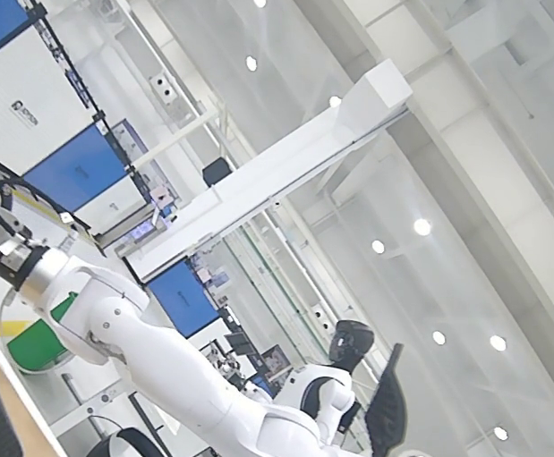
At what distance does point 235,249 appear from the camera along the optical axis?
721.7 cm

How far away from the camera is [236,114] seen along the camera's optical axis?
21.671 feet

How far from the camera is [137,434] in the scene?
196.9cm

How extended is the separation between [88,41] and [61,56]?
3.72 m

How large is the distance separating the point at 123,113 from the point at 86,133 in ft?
8.63

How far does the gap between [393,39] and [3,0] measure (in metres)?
3.59

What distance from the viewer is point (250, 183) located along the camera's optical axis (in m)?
5.79

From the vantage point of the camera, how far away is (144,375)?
43.6cm

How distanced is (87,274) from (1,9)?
8.912 feet

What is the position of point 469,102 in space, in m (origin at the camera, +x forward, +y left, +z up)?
(4.793, -1.778, 1.157)

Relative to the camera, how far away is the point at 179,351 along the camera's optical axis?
453 millimetres

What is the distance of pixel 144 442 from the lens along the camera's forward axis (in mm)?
1958

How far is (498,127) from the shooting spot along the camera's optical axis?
15.701 ft

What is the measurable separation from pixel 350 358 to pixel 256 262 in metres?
5.20

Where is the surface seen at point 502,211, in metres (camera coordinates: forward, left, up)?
(4.679, -2.113, 0.127)

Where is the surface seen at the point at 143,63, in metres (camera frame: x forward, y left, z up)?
(6.422, 1.905, 2.358)

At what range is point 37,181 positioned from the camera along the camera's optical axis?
3.95 metres
